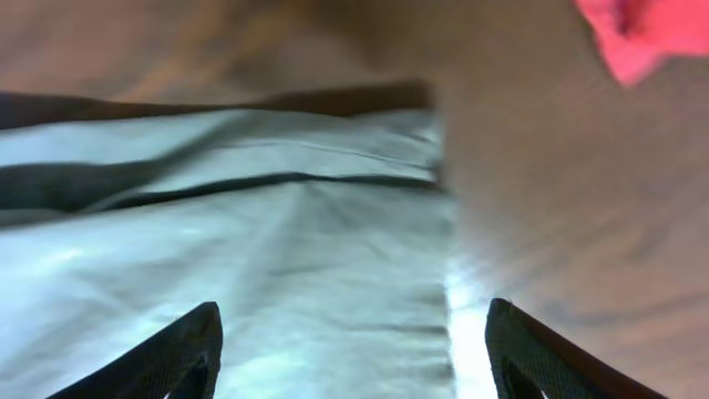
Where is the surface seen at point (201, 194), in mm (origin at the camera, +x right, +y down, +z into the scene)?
(-71, -2, 169)

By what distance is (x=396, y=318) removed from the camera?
0.196 m

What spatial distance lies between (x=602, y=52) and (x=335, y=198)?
0.421ft

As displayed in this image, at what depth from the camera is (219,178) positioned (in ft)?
0.547

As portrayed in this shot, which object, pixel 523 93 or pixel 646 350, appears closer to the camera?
pixel 523 93

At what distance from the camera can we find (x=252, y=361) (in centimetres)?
20.5

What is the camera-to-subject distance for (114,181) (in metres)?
0.168

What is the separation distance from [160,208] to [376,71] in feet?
0.389

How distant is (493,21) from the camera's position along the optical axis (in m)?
0.145

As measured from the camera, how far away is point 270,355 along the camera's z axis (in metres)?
0.204

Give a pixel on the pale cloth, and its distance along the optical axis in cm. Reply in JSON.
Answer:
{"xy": [243, 244], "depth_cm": 17.8}

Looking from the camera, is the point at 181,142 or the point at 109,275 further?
the point at 109,275

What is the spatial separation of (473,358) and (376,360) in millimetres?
56

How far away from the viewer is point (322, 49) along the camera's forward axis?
149 millimetres

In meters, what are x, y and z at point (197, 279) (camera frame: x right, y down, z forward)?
(-0.079, 0.042, 0.185)

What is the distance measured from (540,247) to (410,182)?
0.076 meters

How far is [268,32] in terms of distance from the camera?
14.6cm

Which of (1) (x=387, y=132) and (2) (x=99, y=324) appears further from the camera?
(2) (x=99, y=324)
